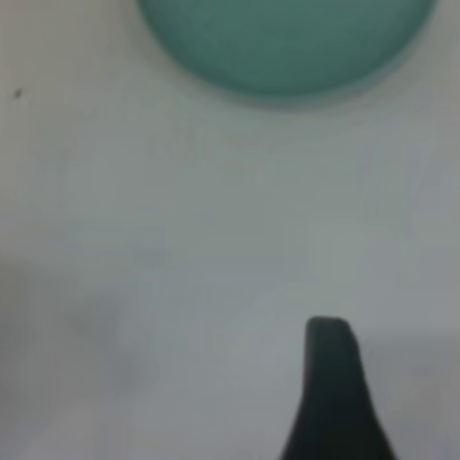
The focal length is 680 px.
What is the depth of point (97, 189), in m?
0.440
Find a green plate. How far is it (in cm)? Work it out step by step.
Position in the image: (267, 9)
Opposite edges: (143, 10), (431, 10)
Apparent span = 431 − 143 = 288 px
Physical span ≈ 18.6 cm
Distance from the camera = focal length × physical span / apparent span = 680 × 18.6 / 288 = 43.9 cm
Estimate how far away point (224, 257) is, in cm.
41.6
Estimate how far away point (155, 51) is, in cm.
45.9
